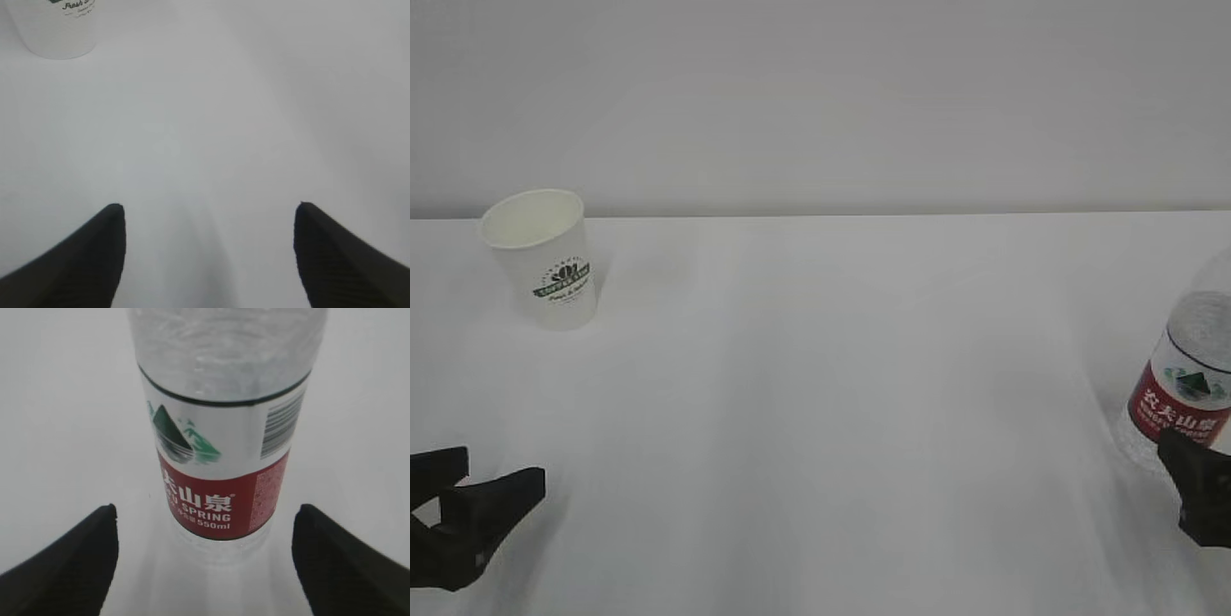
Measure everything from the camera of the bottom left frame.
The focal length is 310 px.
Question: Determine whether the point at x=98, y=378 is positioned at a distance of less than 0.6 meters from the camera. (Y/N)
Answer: Y

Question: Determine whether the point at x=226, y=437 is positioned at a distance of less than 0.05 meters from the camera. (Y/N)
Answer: N

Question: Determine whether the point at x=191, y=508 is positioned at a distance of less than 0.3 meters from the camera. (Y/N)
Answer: Y

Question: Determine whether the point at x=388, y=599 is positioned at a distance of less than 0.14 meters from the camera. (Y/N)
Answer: Y

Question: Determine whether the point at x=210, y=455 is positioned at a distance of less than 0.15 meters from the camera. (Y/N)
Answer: Y

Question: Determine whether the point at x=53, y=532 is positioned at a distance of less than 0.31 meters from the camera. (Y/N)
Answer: Y

